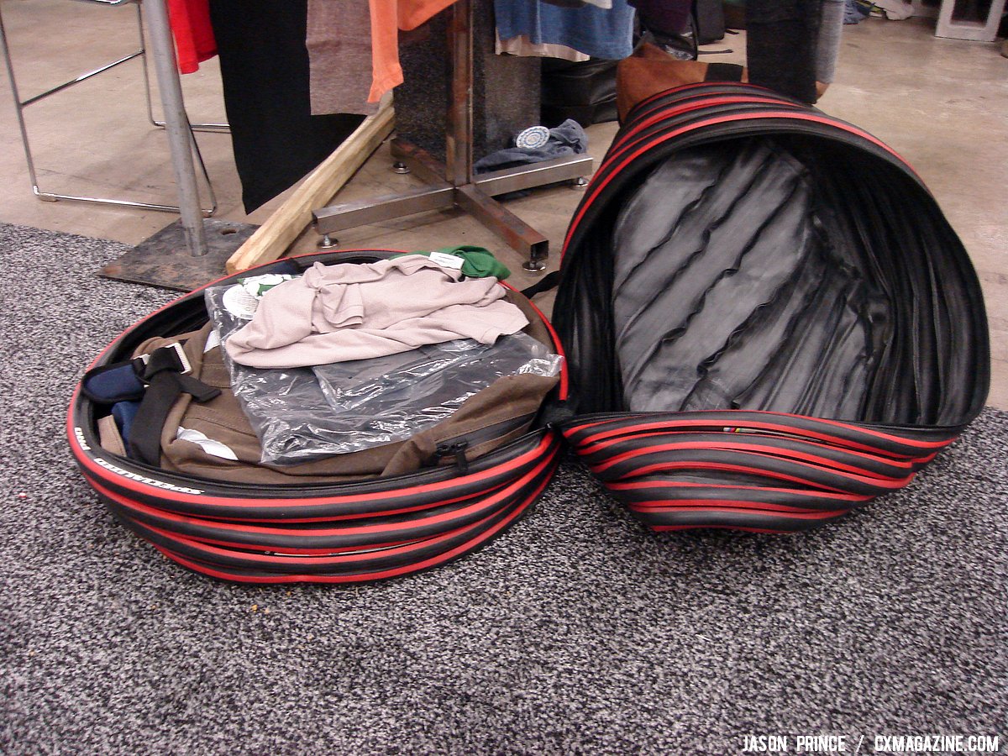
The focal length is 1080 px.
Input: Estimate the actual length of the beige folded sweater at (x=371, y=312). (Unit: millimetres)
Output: 369 mm
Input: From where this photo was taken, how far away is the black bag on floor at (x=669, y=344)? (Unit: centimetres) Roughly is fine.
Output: 139 cm
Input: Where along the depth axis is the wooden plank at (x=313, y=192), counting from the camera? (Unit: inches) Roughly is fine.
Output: 77 in
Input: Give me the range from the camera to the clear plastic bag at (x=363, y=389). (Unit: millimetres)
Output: 1294 mm
